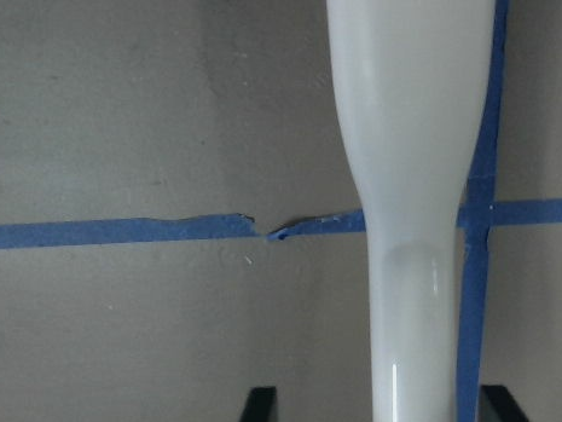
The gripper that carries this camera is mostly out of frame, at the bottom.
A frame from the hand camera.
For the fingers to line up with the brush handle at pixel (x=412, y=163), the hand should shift 7 mm to the right.
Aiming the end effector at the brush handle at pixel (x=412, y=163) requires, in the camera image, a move up.
